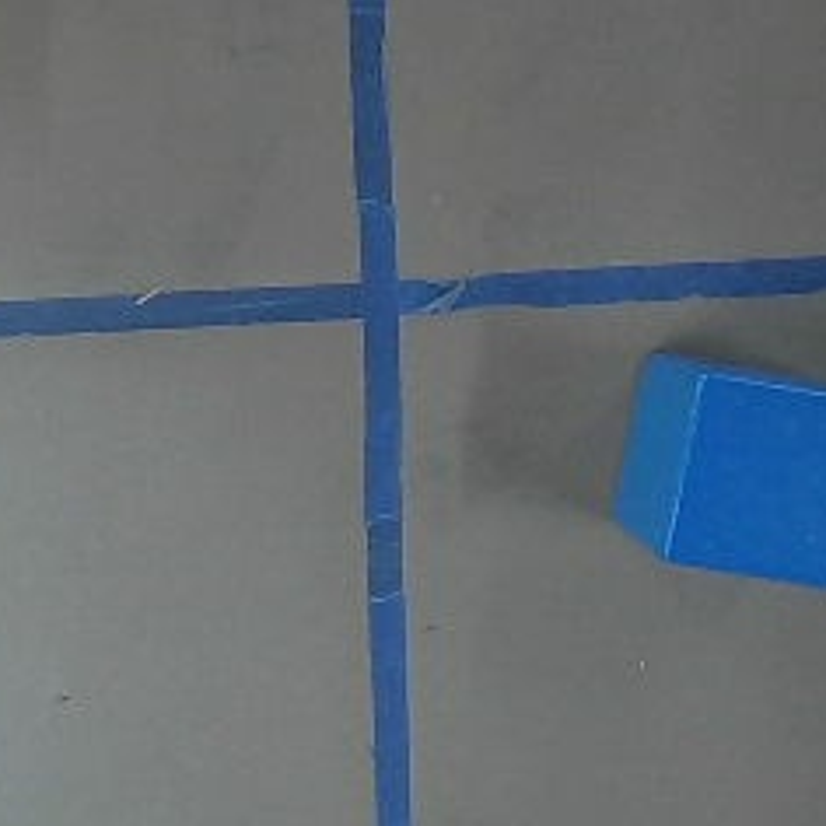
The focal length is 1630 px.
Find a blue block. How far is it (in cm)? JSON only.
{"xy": [754, 467], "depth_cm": 39.8}
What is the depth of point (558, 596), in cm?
45.6
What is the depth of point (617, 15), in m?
0.430
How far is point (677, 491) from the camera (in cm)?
40.0
